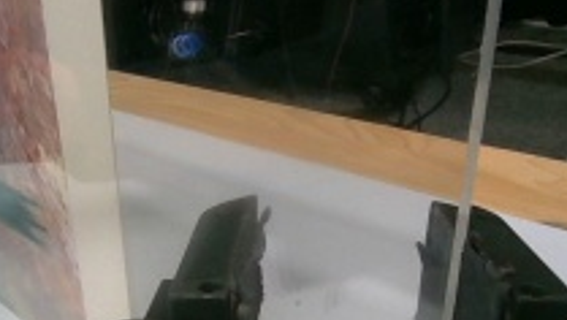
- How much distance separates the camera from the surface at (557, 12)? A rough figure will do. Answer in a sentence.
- The z-distance from the camera to the surface at (557, 12) is 200 centimeters.
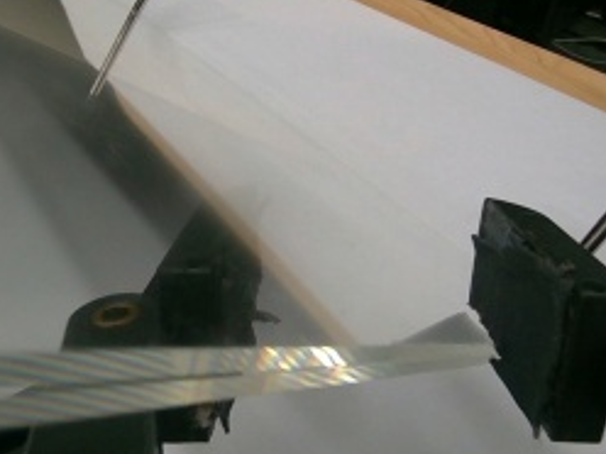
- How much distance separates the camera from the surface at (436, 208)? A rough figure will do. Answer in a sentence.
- The z-distance from the camera to the surface at (436, 208) is 23 centimeters.
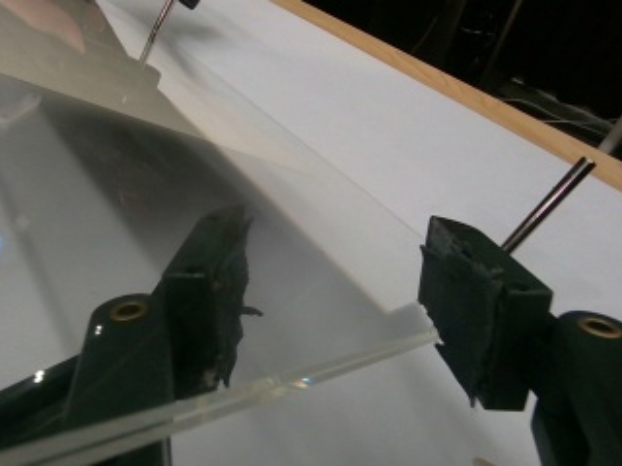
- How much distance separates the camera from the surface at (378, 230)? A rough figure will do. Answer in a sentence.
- The z-distance from the camera to the surface at (378, 230) is 22 centimeters.
